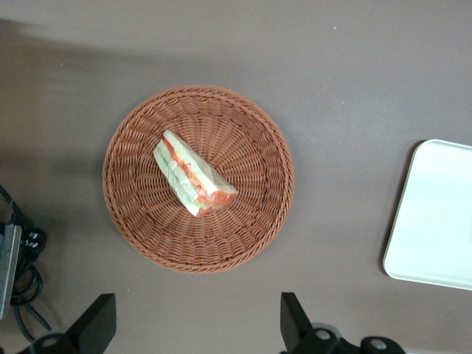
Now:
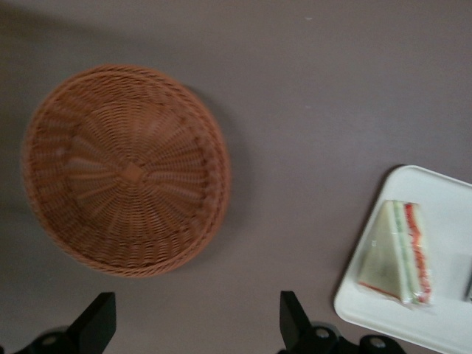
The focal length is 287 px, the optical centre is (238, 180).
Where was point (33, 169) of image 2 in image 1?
[114, 189]
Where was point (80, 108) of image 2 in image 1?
[147, 128]
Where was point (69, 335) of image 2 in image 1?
on the gripper
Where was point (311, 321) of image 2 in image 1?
[365, 284]
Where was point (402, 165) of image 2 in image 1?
[425, 140]
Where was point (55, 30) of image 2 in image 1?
[112, 61]
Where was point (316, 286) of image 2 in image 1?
[365, 254]
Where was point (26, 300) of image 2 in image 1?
hidden
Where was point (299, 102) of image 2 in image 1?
[336, 99]
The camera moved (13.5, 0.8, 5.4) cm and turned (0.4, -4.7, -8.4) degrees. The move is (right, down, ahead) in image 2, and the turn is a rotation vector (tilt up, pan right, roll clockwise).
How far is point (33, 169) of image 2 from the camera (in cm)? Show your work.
Match in image 1: (114, 189)
Lens distortion: small
With the camera's turn undone = (114, 189) rotated by (-0.4, 4.7, 8.4) degrees = (141, 175)
Shift in x = 141 − 33 = 108 px
Pixels from centre = 141 − 238 = -97 px
Depth = (focal length × move right − pixels from centre × move ahead) ÷ shift = (287 × 13.5 − (-97) × 5.4) ÷ 108 = (3874.5 − (-523.8)) ÷ 108 = 4398.3 ÷ 108 = 40.7 cm
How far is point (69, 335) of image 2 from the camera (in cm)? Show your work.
Match in image 1: it moves with the camera, so can't triangulate
Estimated depth ≈ 10.6 cm
